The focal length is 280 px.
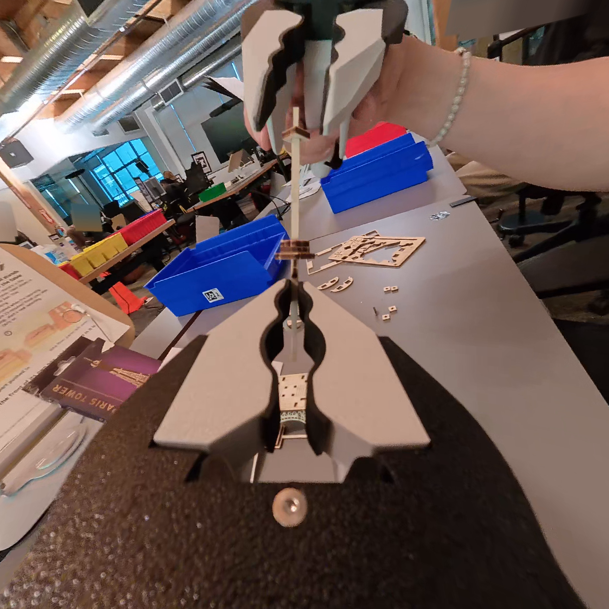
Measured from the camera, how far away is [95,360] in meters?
0.357

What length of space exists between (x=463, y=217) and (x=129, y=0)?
4.303 meters

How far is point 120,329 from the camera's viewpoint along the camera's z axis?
422mm

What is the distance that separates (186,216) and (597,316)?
4.221 m

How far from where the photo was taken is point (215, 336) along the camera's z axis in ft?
0.311

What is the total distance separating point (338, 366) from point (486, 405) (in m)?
0.230

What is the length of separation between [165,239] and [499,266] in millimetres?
2373

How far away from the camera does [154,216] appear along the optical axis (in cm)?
214.3

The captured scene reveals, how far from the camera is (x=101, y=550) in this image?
0.042 m

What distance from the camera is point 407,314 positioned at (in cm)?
37.9

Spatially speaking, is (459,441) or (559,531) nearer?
(459,441)

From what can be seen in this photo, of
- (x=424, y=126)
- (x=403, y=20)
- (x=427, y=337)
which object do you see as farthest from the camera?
(x=427, y=337)

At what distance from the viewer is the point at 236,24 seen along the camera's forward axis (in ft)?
16.000

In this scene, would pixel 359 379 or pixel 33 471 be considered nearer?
pixel 359 379

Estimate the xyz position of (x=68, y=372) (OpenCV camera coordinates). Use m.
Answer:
(-0.294, 0.085, 0.336)

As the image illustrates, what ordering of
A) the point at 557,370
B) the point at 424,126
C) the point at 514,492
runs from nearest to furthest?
the point at 514,492, the point at 557,370, the point at 424,126

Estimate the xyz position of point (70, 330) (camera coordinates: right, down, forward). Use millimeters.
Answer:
(-334, 38, 388)

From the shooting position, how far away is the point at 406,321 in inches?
14.50

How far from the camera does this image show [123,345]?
426mm

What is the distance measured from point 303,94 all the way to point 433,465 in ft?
0.798

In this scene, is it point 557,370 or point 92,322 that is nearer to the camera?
point 557,370

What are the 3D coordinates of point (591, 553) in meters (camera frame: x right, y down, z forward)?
(0.160, 0.140, 0.161)

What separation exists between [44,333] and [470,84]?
1.829 feet
